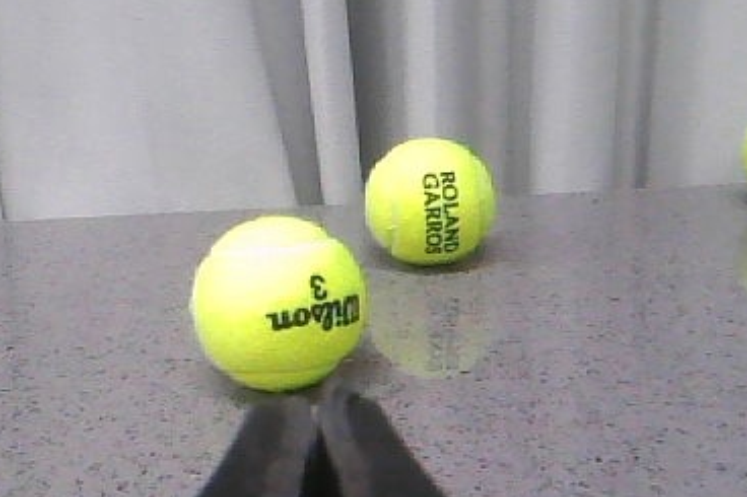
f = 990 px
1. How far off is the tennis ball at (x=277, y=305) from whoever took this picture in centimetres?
I'd estimate 36.5 cm.
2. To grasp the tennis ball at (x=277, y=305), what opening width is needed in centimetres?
Around 6.7 cm, I'd say.
